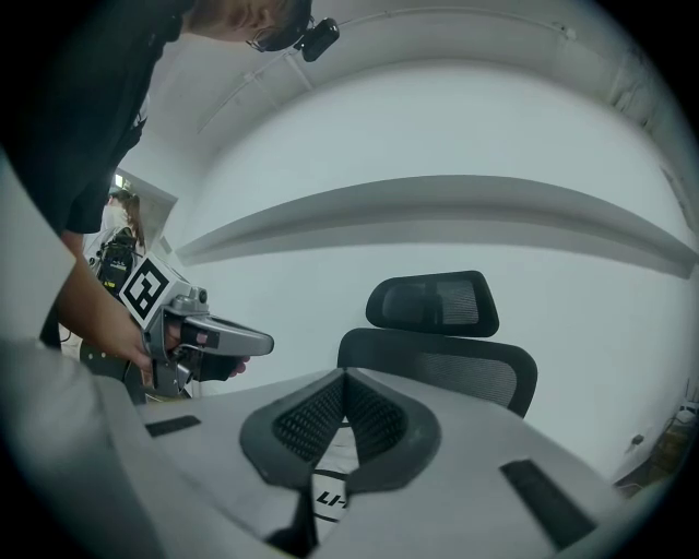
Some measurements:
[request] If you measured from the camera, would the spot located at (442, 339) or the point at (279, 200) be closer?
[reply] spot located at (442, 339)
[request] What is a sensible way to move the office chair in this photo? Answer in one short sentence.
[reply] Push it gently by the sturdy frame of its backrest rather than pulling on the headrest.
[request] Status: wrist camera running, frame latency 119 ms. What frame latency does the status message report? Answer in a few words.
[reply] 119 ms
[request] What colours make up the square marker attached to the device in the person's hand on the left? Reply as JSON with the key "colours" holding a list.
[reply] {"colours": ["black", "white"]}
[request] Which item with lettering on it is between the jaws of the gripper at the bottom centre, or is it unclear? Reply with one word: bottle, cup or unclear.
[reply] unclear
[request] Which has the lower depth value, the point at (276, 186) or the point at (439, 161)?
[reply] point at (439, 161)
